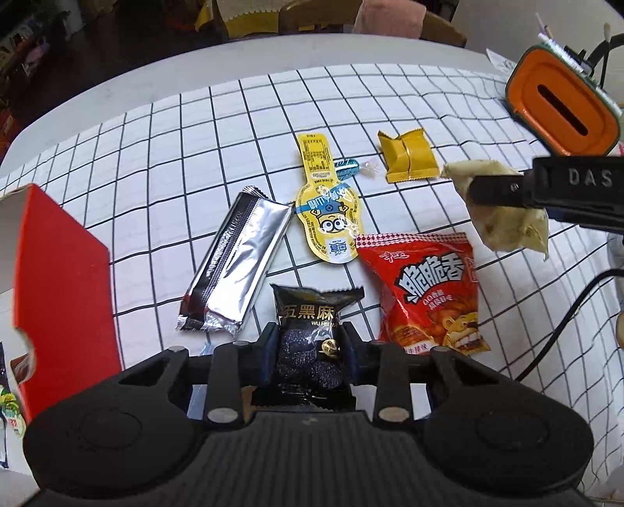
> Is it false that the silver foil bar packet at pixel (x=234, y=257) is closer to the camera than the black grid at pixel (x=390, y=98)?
no
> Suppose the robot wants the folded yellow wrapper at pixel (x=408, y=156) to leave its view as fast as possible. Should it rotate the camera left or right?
left
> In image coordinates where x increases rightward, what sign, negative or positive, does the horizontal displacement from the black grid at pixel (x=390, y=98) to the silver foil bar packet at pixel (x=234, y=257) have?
negative
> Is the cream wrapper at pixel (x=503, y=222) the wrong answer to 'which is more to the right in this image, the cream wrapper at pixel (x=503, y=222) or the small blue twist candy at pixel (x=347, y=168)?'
no
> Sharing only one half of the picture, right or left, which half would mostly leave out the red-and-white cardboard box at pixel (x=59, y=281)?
right
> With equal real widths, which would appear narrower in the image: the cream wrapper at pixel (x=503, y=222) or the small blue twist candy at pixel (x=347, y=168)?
the small blue twist candy
